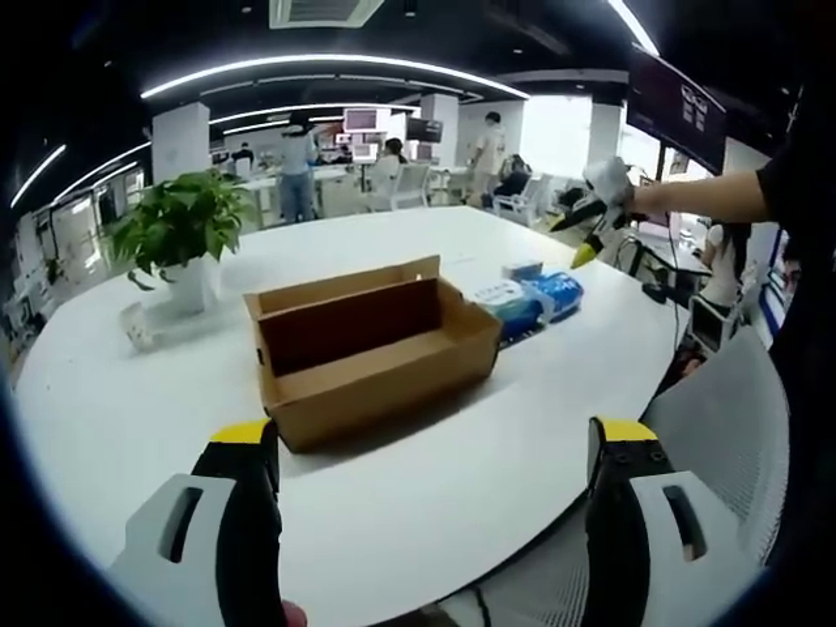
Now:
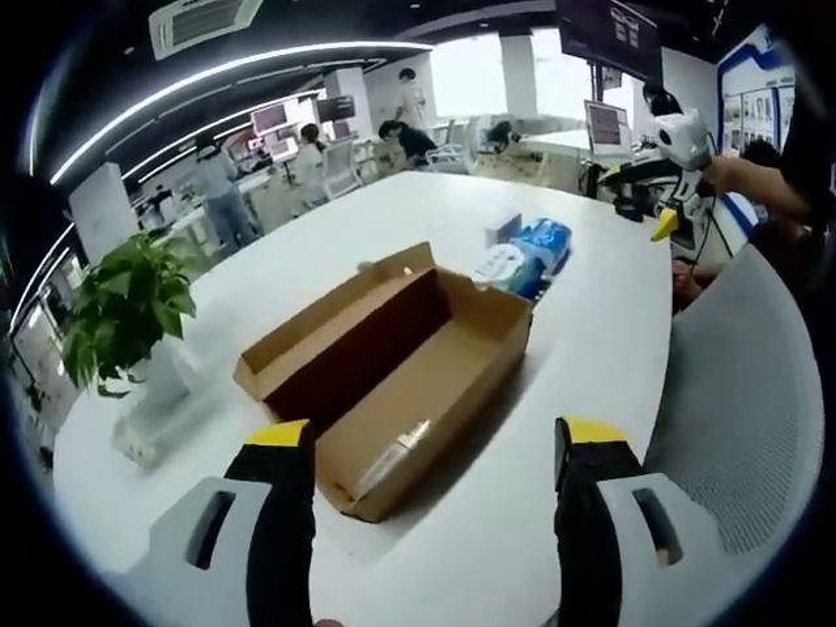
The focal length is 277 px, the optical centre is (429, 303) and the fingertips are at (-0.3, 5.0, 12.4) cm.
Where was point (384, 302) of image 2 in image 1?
[385, 288]
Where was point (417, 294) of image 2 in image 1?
[417, 296]
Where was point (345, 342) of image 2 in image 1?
[340, 306]
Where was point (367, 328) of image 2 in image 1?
[363, 303]
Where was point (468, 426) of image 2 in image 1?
[410, 406]
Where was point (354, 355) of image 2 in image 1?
[344, 321]
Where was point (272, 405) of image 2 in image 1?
[263, 331]
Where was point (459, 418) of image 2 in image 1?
[397, 391]
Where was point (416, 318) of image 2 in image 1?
[408, 313]
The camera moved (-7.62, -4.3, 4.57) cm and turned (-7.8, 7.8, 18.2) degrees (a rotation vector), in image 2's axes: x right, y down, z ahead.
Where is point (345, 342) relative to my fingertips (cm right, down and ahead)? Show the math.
Match in image 1: (340, 306)
Lens distortion: small
With the camera's turn undone = (340, 306) rotated by (7.8, -7.8, -18.2) degrees = (296, 303)
Disparity in x = 296 − 345 = -49 px
Pixels from centre = 296 − 429 = -133 px
Depth = (focal length × move right − pixels from centre × move ahead) / disparity = (277 × (-7.62) − (-133) × 4.57) / (-49) = (-2110.74 − (-607.81)) / (-49) = -1502.93 / (-49) = 30.7 cm
Right of the camera ≈ -9.7 cm
Down from the camera ≈ 4.6 cm
Offset = (right, down, depth) − fingertips = (-9.7, 4.6, 30.7) − (-0.3, 5.0, 12.4) = (-9.4, -0.4, 18.3) cm
If I closed now, would that point be between the fingertips? no
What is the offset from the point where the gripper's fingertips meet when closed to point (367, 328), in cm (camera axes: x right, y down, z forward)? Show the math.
Match in image 1: (363, 303)
Lens distortion: small
With the camera's turn undone = (363, 303) rotated by (7.8, -7.8, -18.2) degrees = (319, 293)
Disparity in x = 319 − 367 = -48 px
Pixels from centre = 319 − 429 = -110 px
Depth = (focal length × move right − pixels from centre × move ahead) / disparity = (277 × (-7.62) − (-110) × 4.57) / (-48) = (-2110.74 − (-502.7)) / (-48) = -1608.04 / (-48) = 33.5 cm
Right of the camera ≈ -7.7 cm
Down from the camera ≈ 3.1 cm
Offset = (right, down, depth) − fingertips = (-7.7, 3.1, 33.5) − (-0.3, 5.0, 12.4) = (-7.4, -1.9, 21.1) cm
If I closed now, would that point be between the fingertips? no
